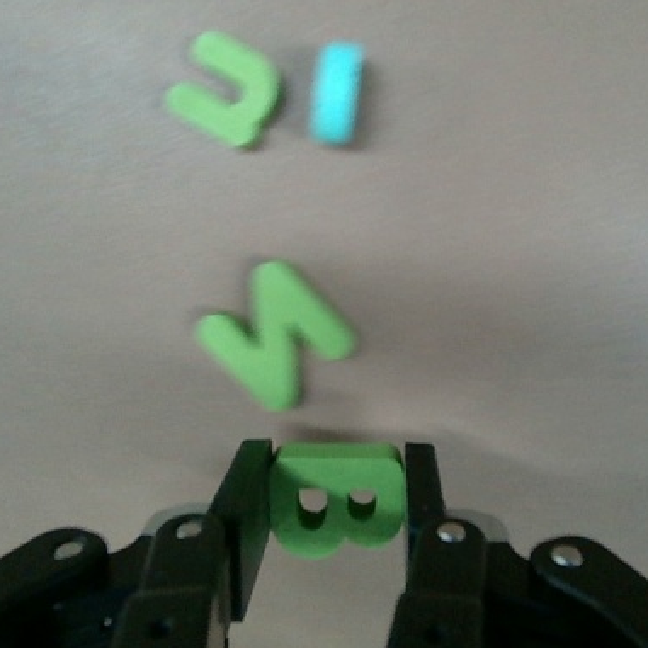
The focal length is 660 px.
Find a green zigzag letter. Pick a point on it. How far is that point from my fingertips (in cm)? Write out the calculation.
Where the fingertips would meet: pixel (336, 499), depth: about 16.4 cm
Green zigzag letter: pixel (257, 352), depth: about 17.1 cm
Forward = object depth - fingertip depth = 17.1 - 16.4 = 0.7 cm
Right of the fingertips: about -2.1 cm
Down from the fingertips: about -3.6 cm
Distance = sqrt(forward^2 + right^2 + down^2) = sqrt(0.7^2 + (-2.1)^2 + (-3.6)^2) = 4.2 cm
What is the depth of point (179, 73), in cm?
17.2
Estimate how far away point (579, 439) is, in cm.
18.2
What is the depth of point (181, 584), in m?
0.104
